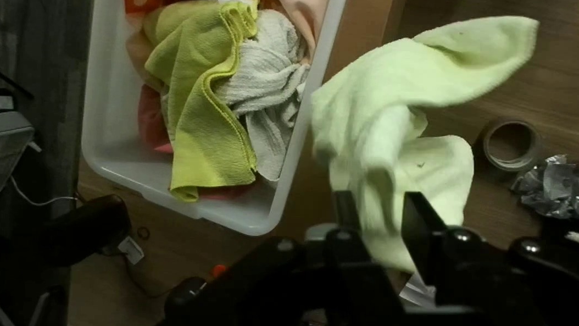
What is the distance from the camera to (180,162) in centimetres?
47.3

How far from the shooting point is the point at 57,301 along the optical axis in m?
2.182

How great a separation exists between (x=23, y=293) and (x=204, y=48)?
246.8cm

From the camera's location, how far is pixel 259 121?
43.2 cm

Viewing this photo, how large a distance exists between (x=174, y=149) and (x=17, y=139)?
1774 millimetres

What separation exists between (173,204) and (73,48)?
162.2 centimetres

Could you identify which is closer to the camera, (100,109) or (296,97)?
(296,97)

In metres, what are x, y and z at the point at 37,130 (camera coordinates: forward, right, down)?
(1.963, -1.194, -0.156)

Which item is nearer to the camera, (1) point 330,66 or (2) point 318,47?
(2) point 318,47

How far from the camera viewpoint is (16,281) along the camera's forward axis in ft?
7.493

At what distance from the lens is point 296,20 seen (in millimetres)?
420

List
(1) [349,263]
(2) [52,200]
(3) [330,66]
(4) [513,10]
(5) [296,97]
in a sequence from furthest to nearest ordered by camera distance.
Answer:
(2) [52,200] > (4) [513,10] > (3) [330,66] > (5) [296,97] > (1) [349,263]

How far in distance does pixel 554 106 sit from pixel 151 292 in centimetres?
95.9

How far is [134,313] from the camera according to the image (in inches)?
41.33

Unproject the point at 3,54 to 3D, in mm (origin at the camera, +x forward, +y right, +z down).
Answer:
(1905, -1308, -499)

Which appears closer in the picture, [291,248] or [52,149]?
[291,248]

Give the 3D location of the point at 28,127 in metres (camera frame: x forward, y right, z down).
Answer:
(1.893, -1.188, -0.161)

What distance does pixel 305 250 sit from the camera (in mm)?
125

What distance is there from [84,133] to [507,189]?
0.678 m

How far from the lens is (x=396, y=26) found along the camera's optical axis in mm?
564

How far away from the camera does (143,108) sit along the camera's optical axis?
0.542m

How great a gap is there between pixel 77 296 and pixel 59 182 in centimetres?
109.4

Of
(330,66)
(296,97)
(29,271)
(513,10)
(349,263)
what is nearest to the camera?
(349,263)
